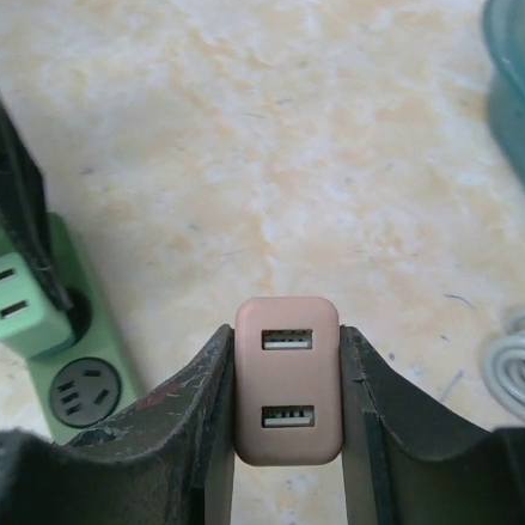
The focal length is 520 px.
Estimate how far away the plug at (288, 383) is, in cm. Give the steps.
Actual size ≈ 3.9 cm
Edge pixels: (288, 297), (288, 464)
Size in pixels = 464 − 297 = 167 px
Distance from the camera = focal length × actual size ÷ size in pixels = 520 × 3.9 ÷ 167 = 12.1 cm
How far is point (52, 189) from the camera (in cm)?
34.0
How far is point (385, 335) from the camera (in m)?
0.317
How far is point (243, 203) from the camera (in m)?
0.344
